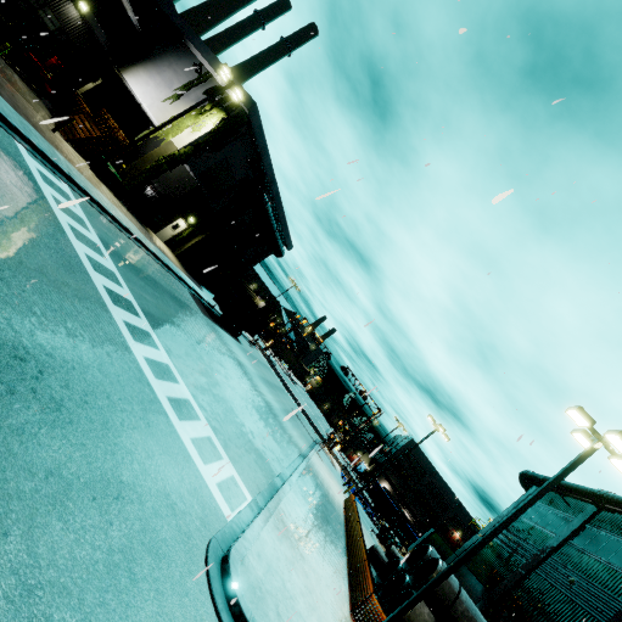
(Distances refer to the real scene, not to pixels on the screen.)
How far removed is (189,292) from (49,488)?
25082 millimetres

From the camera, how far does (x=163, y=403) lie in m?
10.7

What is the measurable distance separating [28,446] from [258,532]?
6760mm

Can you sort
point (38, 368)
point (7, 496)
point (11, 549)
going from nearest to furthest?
point (11, 549) → point (7, 496) → point (38, 368)

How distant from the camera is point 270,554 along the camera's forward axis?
10182 millimetres

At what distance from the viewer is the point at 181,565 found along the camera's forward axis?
271 inches

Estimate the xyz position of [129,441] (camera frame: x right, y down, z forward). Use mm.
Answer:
(-3625, 2568, 7839)

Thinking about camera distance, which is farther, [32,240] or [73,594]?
[32,240]

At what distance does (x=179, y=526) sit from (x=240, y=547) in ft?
6.00

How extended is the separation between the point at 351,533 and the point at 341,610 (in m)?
9.29

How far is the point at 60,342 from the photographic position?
7.74 metres

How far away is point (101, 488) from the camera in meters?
6.17

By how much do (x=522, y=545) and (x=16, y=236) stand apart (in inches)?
1358

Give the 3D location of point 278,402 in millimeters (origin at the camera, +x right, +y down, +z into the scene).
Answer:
(-3169, 8504, 37176)

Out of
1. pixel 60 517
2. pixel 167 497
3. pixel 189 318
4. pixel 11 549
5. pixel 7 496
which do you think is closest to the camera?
pixel 11 549

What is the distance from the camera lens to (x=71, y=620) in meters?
4.37

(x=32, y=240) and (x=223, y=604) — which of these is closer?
(x=223, y=604)

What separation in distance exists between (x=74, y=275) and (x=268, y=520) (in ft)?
29.1

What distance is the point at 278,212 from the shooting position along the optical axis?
1441 inches

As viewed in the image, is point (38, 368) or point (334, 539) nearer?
point (38, 368)

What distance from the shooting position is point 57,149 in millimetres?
17542

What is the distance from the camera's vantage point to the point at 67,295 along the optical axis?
9.42 m

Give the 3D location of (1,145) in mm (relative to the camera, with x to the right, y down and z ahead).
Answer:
(-9643, -5185, 11826)
